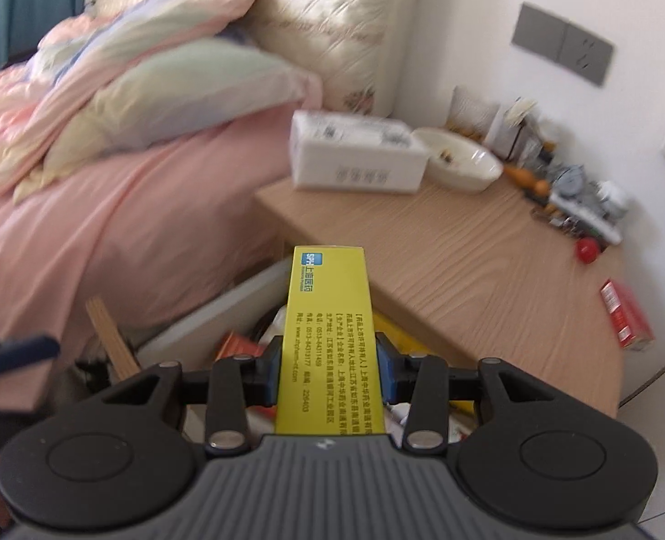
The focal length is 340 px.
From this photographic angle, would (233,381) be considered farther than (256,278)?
No

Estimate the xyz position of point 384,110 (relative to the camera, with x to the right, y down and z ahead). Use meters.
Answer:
(0.104, -0.311, 0.607)

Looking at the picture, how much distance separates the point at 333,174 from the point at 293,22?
419 mm

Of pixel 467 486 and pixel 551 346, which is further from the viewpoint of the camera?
pixel 551 346

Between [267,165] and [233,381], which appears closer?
[233,381]

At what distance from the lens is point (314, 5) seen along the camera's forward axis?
0.47m

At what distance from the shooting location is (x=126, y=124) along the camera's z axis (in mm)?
350

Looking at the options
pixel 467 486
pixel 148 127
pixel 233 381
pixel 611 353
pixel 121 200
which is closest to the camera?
pixel 467 486

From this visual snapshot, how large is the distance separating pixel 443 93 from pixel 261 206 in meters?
0.46

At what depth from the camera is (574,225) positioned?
370 mm

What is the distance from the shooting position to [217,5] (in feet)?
1.51

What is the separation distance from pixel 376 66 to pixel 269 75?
217mm

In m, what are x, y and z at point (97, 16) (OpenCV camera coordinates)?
(-1.048, -1.127, 0.900)

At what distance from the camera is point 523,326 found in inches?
9.86

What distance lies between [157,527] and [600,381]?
32.4 centimetres

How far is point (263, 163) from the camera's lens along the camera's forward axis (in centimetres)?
44.1

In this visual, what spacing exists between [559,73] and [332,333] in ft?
1.89

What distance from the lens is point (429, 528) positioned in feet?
0.12

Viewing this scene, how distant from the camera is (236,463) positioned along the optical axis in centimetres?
5.2

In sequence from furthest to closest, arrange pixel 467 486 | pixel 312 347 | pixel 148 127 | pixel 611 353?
pixel 148 127, pixel 611 353, pixel 312 347, pixel 467 486

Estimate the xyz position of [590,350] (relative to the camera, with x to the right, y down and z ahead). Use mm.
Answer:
(239, 76, 240)

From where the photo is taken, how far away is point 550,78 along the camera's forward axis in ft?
1.34

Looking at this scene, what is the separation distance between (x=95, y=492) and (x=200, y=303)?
399mm
